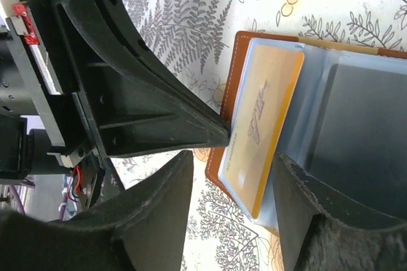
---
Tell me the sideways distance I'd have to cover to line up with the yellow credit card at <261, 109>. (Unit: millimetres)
Right by 15 mm.
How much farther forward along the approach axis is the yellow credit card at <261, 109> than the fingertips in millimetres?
~30 mm.
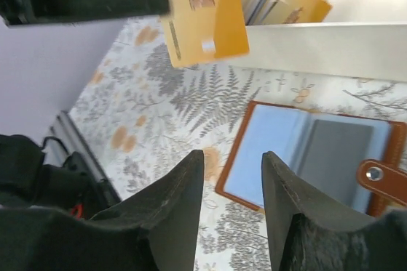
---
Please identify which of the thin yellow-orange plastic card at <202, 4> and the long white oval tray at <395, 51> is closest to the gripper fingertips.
The thin yellow-orange plastic card.
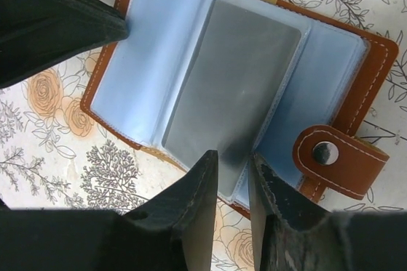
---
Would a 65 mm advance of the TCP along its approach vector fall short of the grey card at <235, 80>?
Nope.
